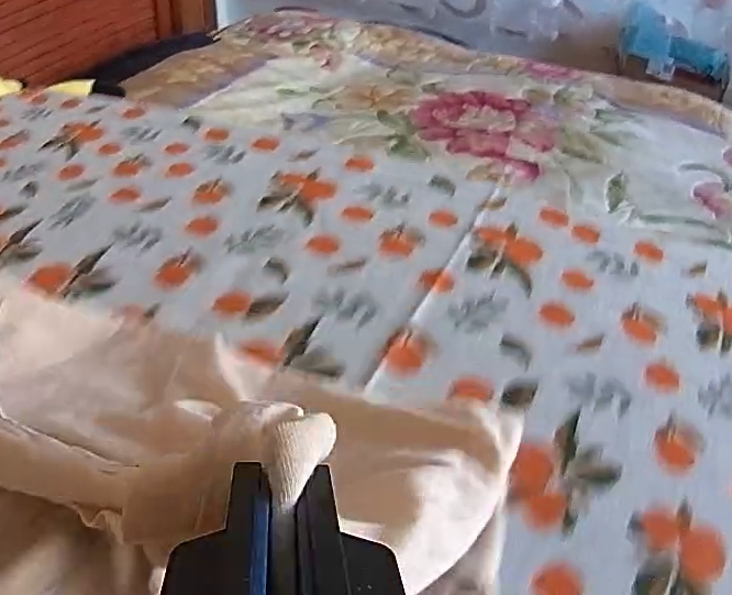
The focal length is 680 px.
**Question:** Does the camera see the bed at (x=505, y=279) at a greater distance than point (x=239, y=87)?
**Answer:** No

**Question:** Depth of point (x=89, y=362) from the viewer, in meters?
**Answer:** 0.268 m

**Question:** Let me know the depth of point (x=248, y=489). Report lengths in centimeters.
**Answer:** 10.7 cm

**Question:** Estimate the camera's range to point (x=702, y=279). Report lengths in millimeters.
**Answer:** 364 mm

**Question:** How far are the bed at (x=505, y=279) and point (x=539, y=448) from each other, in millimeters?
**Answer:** 109 mm

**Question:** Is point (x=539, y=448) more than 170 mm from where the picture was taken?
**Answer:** Yes

